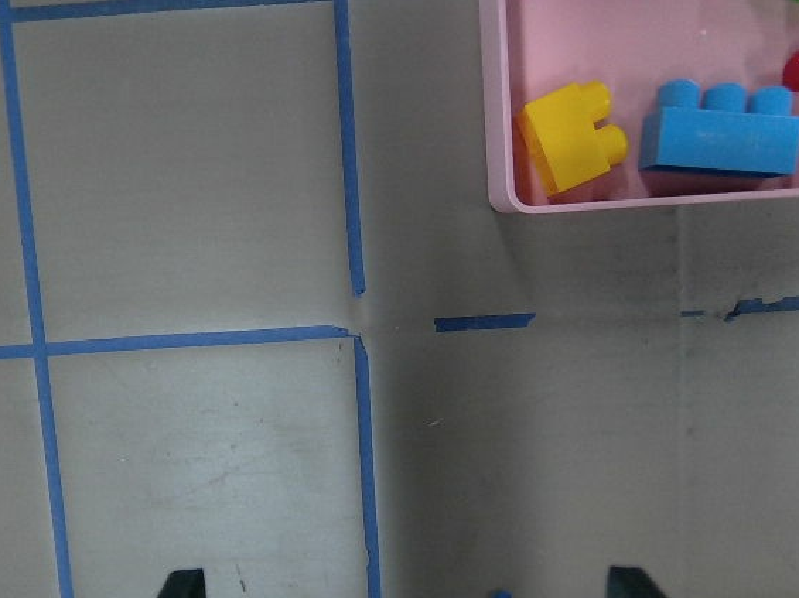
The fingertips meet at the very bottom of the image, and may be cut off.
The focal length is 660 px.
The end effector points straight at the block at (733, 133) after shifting twenty-three centimetres right and sixteen centimetres up.
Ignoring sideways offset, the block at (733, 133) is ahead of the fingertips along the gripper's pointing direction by thirty centimetres.
